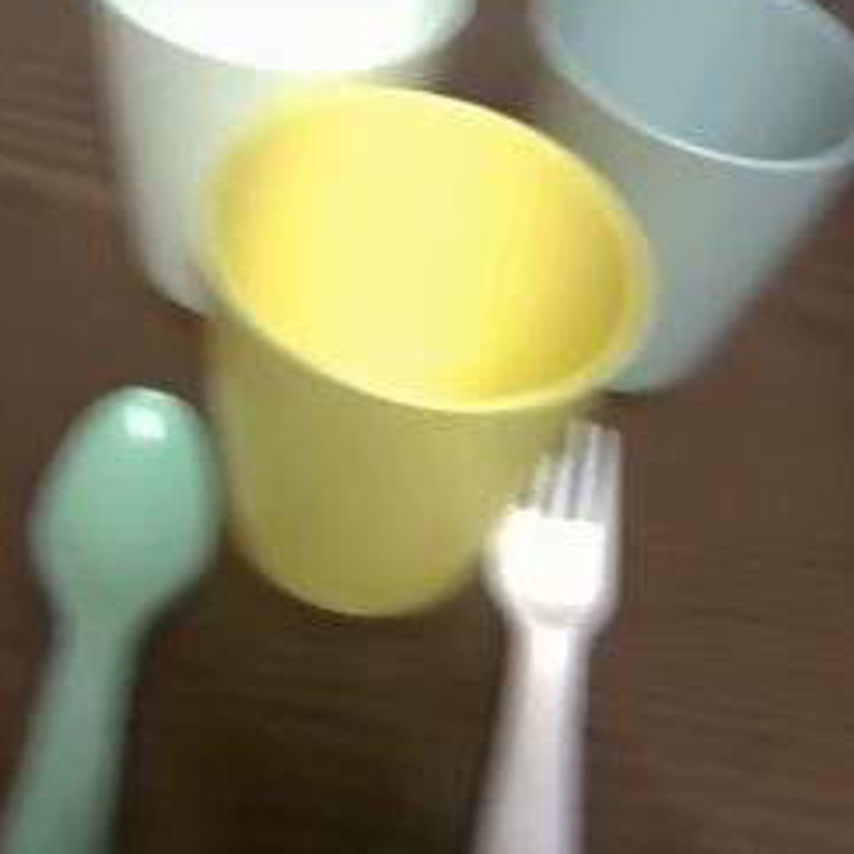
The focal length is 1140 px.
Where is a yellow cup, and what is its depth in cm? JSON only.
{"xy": [428, 260], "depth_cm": 23.4}
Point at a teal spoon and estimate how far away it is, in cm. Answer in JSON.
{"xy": [124, 526], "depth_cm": 23.3}
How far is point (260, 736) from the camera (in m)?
0.219
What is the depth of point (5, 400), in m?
0.255
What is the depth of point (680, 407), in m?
0.295
